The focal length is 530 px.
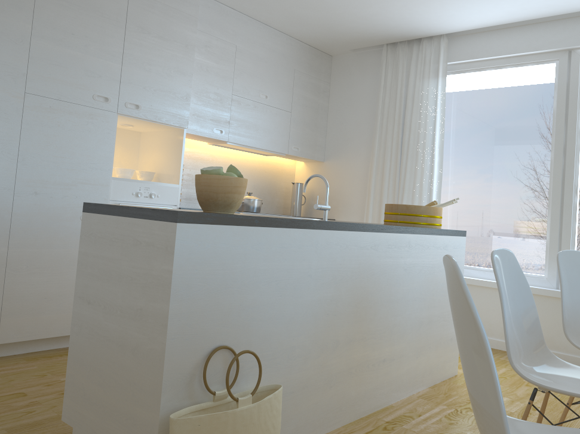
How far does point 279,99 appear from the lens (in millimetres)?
5018

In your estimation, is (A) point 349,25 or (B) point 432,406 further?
(A) point 349,25

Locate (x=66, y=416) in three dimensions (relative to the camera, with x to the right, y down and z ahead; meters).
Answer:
(-0.86, 0.77, 2.08)

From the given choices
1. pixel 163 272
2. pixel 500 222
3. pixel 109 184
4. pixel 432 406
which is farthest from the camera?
pixel 500 222

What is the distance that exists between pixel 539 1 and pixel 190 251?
11.5 ft

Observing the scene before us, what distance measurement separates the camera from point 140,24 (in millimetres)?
3577

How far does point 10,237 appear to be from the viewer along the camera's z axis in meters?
3.05

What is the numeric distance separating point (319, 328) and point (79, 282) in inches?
39.7

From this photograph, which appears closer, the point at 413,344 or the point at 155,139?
the point at 413,344

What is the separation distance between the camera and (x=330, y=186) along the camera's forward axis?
5.55 metres

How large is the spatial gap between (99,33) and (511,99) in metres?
3.33

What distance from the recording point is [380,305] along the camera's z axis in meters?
2.73

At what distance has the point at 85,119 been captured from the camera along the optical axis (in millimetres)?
3335

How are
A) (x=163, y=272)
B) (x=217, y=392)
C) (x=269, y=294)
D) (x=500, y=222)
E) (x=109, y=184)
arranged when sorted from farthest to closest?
1. (x=500, y=222)
2. (x=109, y=184)
3. (x=269, y=294)
4. (x=217, y=392)
5. (x=163, y=272)

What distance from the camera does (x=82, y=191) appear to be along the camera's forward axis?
336 cm

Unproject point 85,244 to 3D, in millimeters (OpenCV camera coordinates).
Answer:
(-794, 107, 2067)

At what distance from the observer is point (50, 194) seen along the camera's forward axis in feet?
10.5

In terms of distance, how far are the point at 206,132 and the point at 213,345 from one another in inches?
109

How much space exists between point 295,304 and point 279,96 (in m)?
3.20

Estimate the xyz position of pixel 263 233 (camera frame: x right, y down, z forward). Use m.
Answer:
(-0.10, 0.06, 2.03)

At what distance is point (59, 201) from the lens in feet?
10.7

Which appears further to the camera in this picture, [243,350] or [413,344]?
[413,344]

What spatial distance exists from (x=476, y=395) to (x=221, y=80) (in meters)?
3.76
